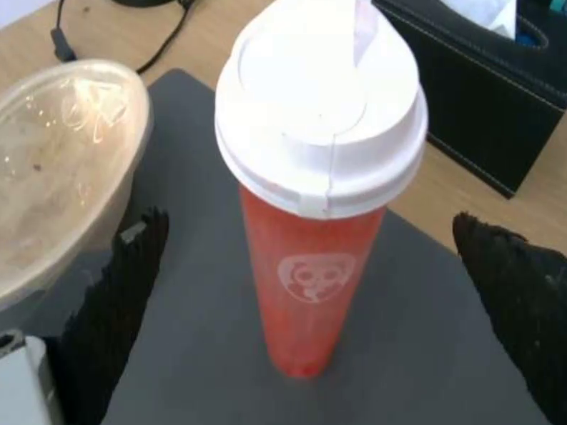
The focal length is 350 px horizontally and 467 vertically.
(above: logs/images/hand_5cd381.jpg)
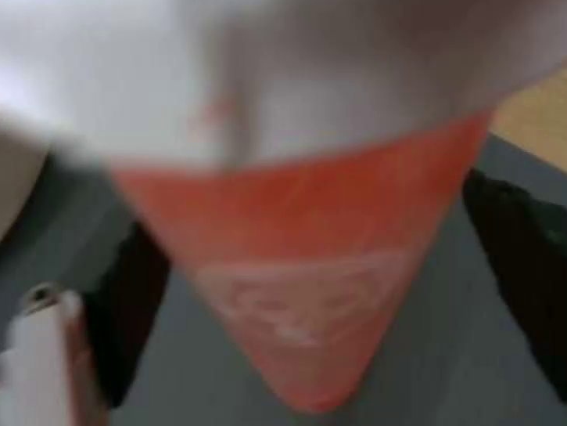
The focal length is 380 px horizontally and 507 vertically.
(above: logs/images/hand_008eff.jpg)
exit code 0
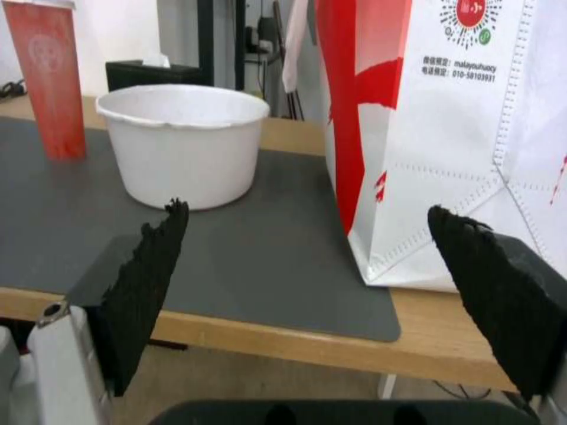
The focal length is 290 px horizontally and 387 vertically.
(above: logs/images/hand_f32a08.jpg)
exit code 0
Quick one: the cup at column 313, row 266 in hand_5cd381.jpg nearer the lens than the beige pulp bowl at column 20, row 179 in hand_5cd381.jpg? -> Yes.
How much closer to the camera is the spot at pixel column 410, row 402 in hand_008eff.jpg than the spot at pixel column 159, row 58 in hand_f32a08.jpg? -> 56.2 cm.
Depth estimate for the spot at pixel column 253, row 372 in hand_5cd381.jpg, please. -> 26.2 cm.
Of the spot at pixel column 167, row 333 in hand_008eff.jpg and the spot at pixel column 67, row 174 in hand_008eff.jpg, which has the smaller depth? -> The spot at pixel column 167, row 333 in hand_008eff.jpg.
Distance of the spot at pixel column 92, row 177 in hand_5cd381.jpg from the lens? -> 33.1 cm.
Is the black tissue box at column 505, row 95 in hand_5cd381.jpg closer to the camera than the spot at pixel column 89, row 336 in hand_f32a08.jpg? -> No.
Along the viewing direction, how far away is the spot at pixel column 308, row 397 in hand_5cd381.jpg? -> 25.4 cm.
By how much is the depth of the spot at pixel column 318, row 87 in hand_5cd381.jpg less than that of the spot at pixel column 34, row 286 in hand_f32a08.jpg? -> 13.0 cm.
